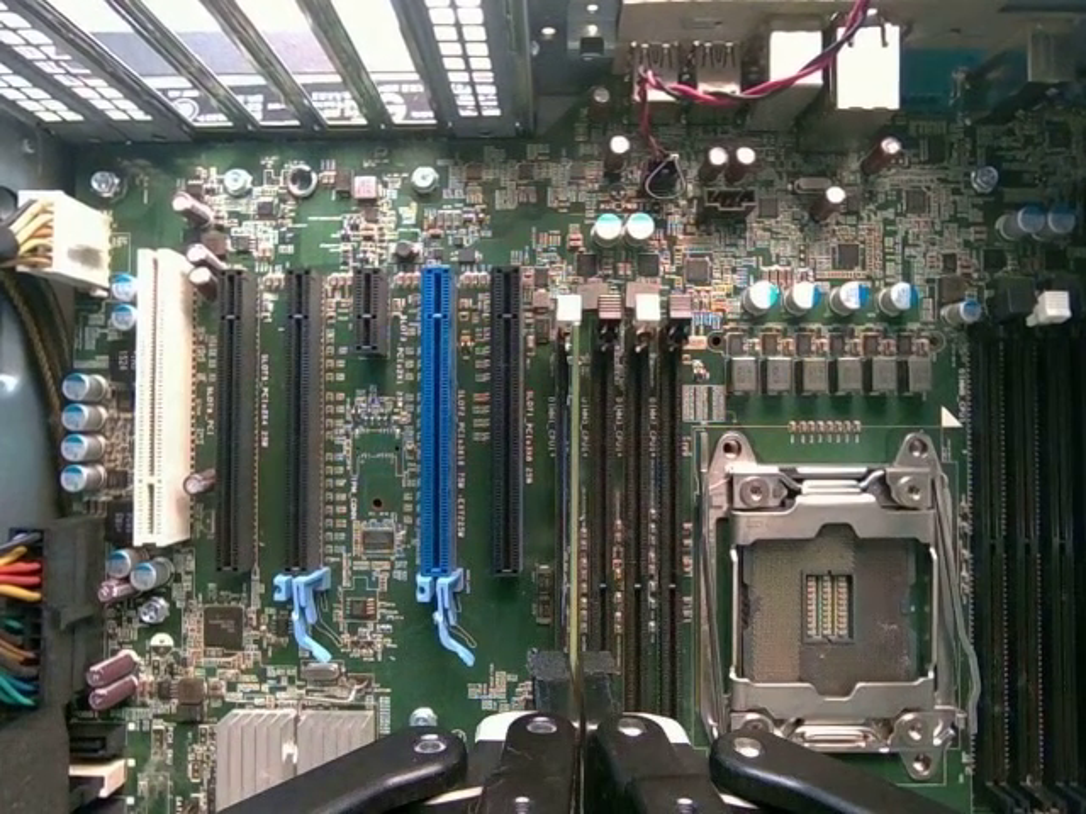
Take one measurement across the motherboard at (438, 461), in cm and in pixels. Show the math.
Real size ≈ 27.1 cm
Endpoints: (92, 462), (974, 460)
Size in the image = √((974 − 92)² + (462 − 460)²) = 882 px
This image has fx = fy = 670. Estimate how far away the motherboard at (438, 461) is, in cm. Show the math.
Depth = focal length × real size ÷ size in the image = 670 × 27.1 ÷ 882 = 20.6 cm
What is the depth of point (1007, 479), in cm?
20.0
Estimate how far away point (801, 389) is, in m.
0.20
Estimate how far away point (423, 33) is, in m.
0.15
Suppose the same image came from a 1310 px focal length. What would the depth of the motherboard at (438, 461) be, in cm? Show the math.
Depth = focal length × real size ÷ size in the image = 1310 × 27.1 ÷ 882 = 40.3 cm
